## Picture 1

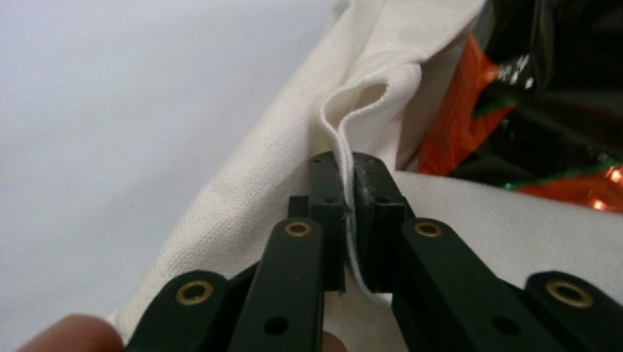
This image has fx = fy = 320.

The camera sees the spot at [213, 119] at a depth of 16.0 cm.
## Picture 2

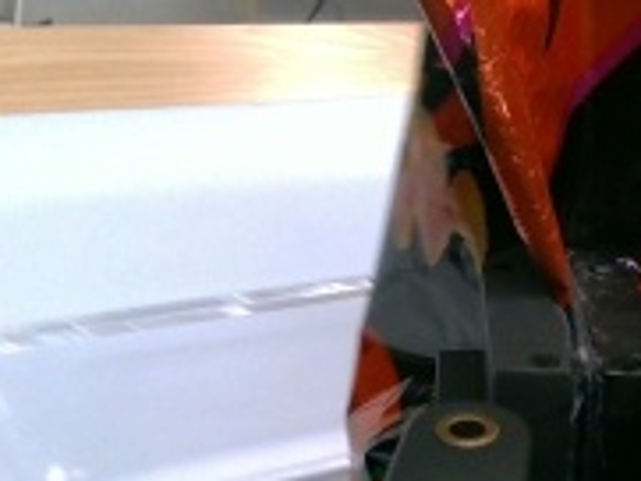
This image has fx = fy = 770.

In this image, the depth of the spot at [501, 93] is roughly 9.9 cm.
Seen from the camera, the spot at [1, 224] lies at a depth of 29.9 cm.
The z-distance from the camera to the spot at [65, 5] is 175.5 cm.
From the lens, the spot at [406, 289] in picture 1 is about 7.4 cm away.
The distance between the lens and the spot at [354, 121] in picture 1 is 11.3 cm.
